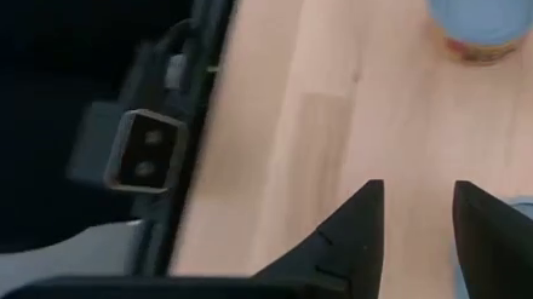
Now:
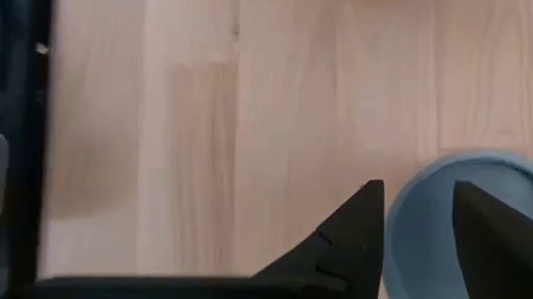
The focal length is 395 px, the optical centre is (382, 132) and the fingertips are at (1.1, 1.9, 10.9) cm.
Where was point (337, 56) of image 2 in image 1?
[431, 109]
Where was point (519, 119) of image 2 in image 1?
out of view
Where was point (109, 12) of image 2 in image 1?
[265, 50]
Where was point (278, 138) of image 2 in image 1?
[376, 164]
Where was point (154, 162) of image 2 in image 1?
[279, 166]
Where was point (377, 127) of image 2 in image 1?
[456, 168]
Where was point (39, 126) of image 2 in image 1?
[201, 125]
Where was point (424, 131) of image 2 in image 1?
[493, 177]
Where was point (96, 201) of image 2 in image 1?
[231, 189]
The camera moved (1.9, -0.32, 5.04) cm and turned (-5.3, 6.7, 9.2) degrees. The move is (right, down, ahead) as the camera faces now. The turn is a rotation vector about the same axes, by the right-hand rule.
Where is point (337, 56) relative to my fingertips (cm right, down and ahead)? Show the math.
Match in image 1: (431, 109)
Lens distortion: small
With the camera's turn undone = (431, 109) rotated by (5.3, -6.7, -9.2) degrees = (378, 69)
Shift in x = 378 − 337 = 41 px
Pixels from centre = 378 − 382 = -4 px
Depth = (focal length × move right − pixels from centre × move ahead) ÷ shift = (395 × 1.9 − (-4) × 5.04) ÷ 41 = (750.5 − (-20.16)) ÷ 41 = 770.66 ÷ 41 = 18.8 cm
Right of the camera = (x − centre x) × depth ÷ focal length = (337 − 382) × 18.8 ÷ 395 = -2.1 cm
Down from the camera = (y − centre y) × depth ÷ focal length = (56 − 132) × 18.8 ÷ 395 = -3.6 cm
From the fingertips = (right, down, depth) − fingertips = (-2.1, -3.6, 18.8) − (1.1, 1.9, 10.9) = (-3.2, -5.5, 7.9) cm
Between the fingers? no
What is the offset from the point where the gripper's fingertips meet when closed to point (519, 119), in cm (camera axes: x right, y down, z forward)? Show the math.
Match in image 1: out of view, so can't triangulate
Estimated depth ≈ 18.1 cm
Right of the camera = (x − centre x) × depth ÷ focal length = (519 − 382) × 18.1 ÷ 395 = 6.3 cm
Down from the camera = (y − centre y) × depth ÷ focal length = (119 − 132) × 18.1 ÷ 395 = -0.6 cm
From the fingertips = (right, down, depth) − fingertips = (6.3, -0.6, 18.1) − (1.1, 1.9, 10.9) = (5.2, -2.5, 7.2) cm
Between the fingers? no
